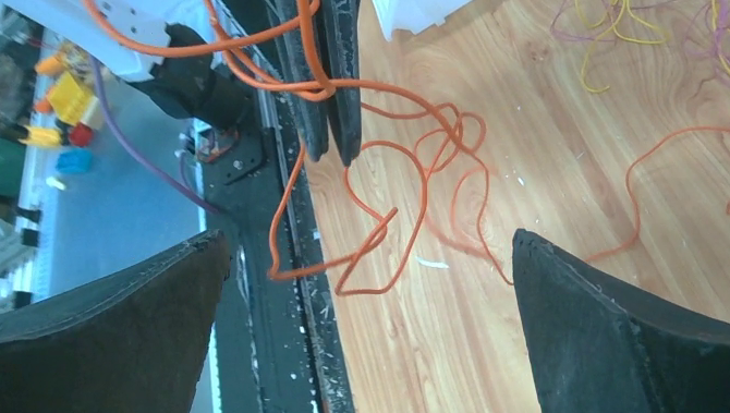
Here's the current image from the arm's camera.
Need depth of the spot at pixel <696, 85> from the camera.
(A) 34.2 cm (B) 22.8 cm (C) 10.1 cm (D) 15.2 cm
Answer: A
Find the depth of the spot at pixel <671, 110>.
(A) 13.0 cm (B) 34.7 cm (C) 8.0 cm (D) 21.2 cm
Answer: B
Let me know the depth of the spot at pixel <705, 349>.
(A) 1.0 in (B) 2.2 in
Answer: B
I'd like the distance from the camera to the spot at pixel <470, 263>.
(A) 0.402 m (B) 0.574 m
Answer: A
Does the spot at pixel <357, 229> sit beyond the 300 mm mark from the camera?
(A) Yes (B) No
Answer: A
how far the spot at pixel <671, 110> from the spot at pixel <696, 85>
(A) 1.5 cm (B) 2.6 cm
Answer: B
